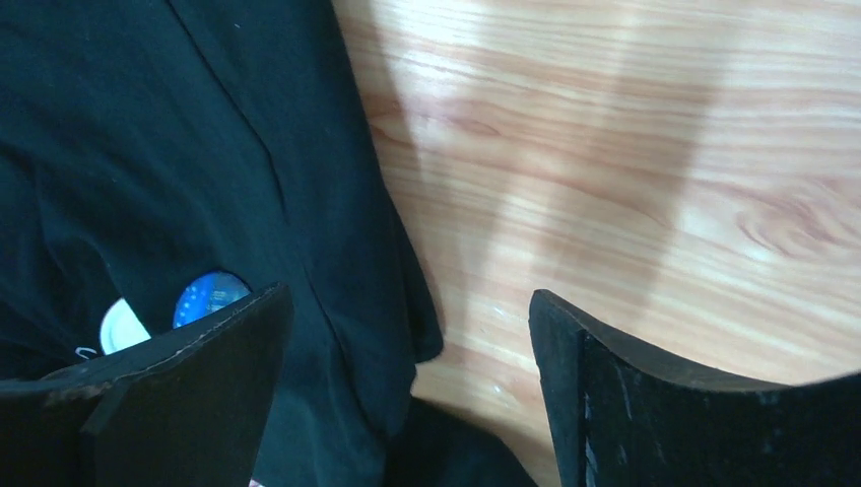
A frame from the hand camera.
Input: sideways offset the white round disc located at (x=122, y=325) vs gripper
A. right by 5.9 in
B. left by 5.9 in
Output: B. left by 5.9 in
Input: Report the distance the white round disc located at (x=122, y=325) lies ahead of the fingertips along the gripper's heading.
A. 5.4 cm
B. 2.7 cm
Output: B. 2.7 cm
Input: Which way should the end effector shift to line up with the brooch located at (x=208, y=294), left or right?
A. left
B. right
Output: A. left
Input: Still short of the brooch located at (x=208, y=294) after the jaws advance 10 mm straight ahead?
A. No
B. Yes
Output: B. Yes
